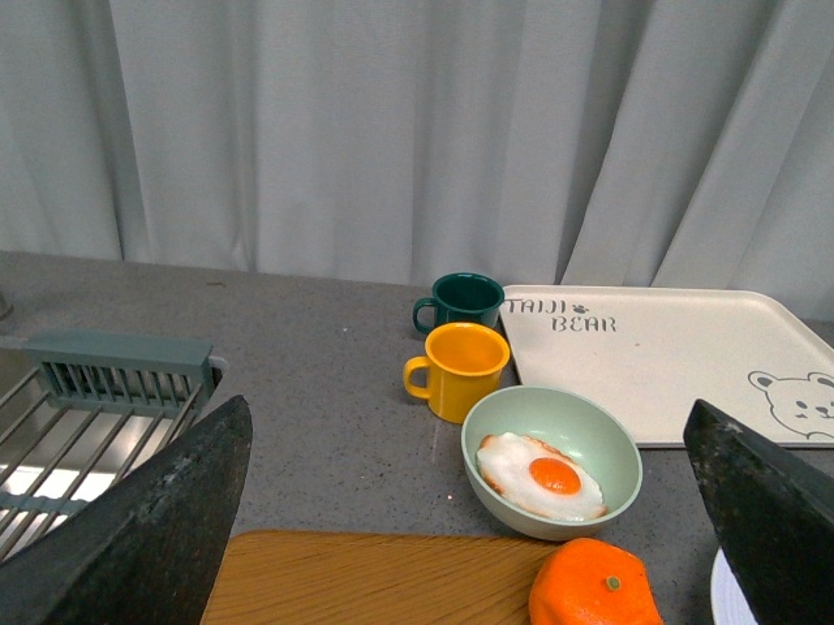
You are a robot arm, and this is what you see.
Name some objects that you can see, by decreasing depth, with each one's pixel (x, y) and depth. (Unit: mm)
1. cream bear tray: [644, 356]; 587 mm
2. dark green mug: [459, 296]; 575 mm
3. metal dish rack: [90, 408]; 542 mm
4. yellow mug: [464, 363]; 504 mm
5. light green bowl: [568, 422]; 440 mm
6. fried egg: [533, 475]; 402 mm
7. brown wooden cutting board: [270, 576]; 340 mm
8. orange persimmon: [585, 581]; 290 mm

